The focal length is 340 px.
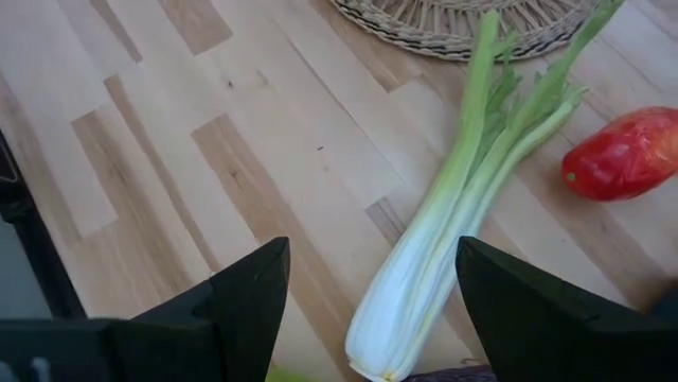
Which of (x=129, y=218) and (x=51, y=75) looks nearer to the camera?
(x=129, y=218)

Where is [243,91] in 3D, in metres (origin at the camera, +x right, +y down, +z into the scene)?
(-0.094, -0.098, 0.336)

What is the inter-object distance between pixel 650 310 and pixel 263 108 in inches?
14.59

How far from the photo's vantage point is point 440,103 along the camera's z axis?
1.095ft

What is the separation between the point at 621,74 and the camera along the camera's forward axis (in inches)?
13.59

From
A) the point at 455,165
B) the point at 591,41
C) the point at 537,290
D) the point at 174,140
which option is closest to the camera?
the point at 537,290

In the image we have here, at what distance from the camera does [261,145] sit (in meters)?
0.319

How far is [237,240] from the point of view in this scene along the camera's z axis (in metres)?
0.292

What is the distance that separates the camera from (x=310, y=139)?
1.053ft

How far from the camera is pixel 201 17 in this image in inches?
14.33

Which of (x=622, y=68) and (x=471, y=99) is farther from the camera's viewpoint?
(x=622, y=68)

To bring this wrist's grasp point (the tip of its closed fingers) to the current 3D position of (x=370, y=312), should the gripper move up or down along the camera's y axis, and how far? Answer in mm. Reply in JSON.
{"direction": "down", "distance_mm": 64}

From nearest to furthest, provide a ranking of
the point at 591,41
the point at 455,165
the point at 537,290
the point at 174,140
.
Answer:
the point at 537,290 → the point at 455,165 → the point at 174,140 → the point at 591,41

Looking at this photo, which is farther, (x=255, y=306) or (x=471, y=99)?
(x=471, y=99)

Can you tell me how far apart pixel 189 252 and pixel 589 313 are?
0.940 feet

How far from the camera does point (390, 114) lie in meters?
0.330

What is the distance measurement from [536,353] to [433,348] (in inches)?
8.62

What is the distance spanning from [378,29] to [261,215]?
0.224m

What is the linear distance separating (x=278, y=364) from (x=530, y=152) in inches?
11.22

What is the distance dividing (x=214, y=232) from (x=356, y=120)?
16.3cm

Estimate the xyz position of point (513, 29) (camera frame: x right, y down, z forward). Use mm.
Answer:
(182, -171, 358)

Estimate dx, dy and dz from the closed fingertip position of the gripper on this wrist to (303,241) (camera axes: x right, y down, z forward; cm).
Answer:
(-4.1, 2.3, 18.3)

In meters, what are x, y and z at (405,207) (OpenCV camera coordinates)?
(0.057, 0.013, 0.301)

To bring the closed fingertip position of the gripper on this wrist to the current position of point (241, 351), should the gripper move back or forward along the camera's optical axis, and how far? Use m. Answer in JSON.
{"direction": "back", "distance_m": 0.039}

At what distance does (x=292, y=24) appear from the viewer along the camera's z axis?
1.186ft

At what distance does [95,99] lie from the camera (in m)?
0.333

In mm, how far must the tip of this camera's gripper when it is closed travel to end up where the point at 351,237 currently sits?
185
